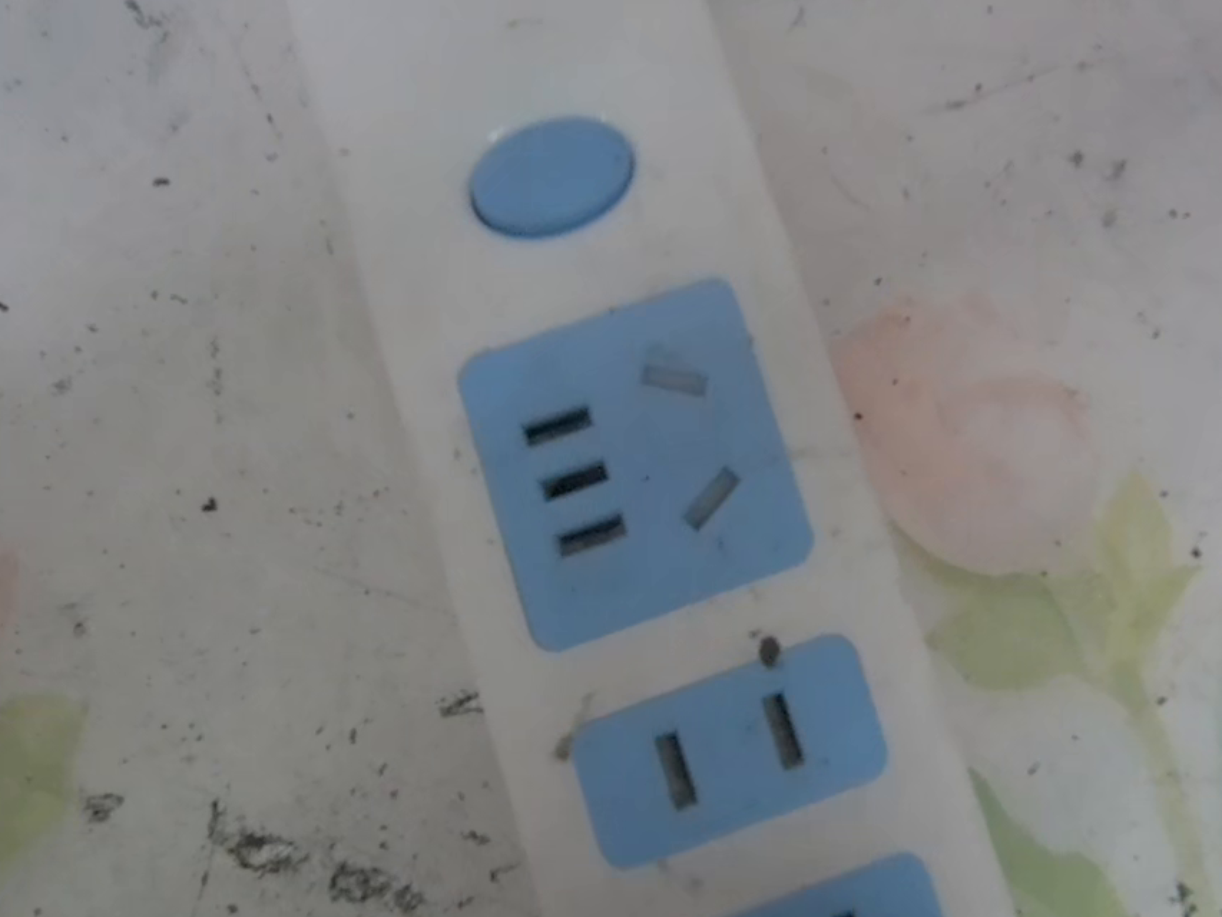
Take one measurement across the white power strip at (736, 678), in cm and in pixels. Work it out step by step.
True size ≈ 4.9 cm
Edges: (497, 749), (915, 626)
Size in pixels = √((915 - 497)² + (749 - 626)²) = 436 px
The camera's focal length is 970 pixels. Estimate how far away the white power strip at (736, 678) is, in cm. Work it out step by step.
Depth = focal length · true size / size in pixels = 970 · 4.9 / 436 = 10.9 cm
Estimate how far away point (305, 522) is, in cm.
13.9
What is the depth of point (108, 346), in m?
0.141
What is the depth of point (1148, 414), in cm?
14.4
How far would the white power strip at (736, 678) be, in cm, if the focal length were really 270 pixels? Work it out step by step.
Depth = focal length · true size / size in pixels = 270 · 4.9 / 436 = 3.0 cm
